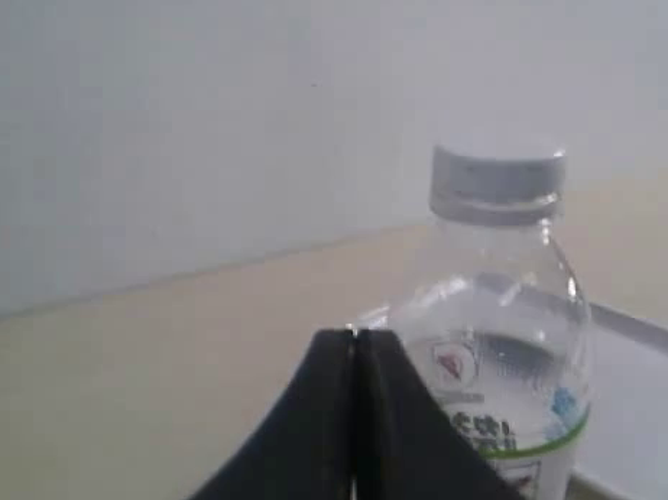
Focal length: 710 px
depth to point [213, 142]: 24.4 inches.
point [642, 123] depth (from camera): 33.9 inches.
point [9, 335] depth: 22.6 inches.
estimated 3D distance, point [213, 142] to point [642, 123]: 21.5 inches.
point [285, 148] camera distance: 25.8 inches.
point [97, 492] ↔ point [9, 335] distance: 8.4 inches.
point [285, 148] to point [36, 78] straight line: 8.5 inches.
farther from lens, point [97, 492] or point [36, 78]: Point [36, 78].
